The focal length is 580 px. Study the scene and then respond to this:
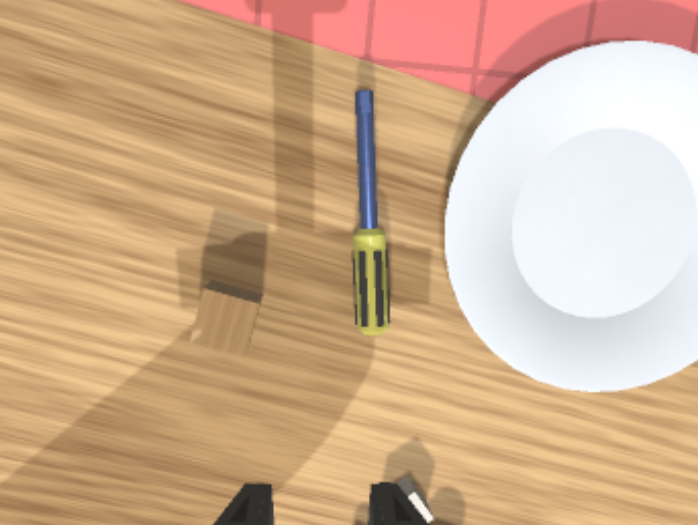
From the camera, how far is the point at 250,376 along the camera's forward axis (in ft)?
0.953

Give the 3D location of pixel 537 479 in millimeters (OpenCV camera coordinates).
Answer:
(102, 119, 310)

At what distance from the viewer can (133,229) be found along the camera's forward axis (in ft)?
0.912

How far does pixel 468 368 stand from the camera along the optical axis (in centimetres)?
30.0

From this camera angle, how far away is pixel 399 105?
11.10 inches

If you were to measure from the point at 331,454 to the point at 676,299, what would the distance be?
0.191 meters

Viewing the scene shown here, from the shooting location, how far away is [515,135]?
277 millimetres

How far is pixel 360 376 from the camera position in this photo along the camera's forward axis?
0.969 feet

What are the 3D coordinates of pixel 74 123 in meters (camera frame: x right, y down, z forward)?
(-0.127, -0.062, 0.271)

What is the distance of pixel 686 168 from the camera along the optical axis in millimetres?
293

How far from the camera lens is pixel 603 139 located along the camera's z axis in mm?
288
